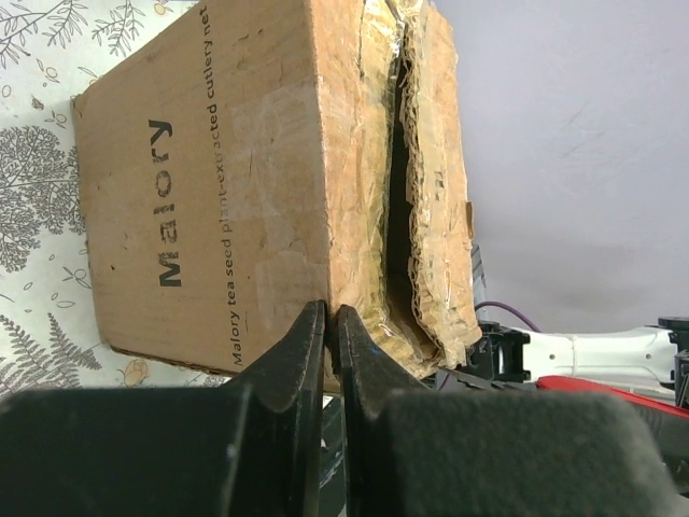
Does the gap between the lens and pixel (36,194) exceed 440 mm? No.
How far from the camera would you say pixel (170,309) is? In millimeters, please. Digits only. 209
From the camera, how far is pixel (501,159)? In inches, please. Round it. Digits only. 28
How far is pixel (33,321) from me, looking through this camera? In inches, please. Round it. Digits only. 10
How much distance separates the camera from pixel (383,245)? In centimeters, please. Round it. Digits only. 16
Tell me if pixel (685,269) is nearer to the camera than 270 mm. No.
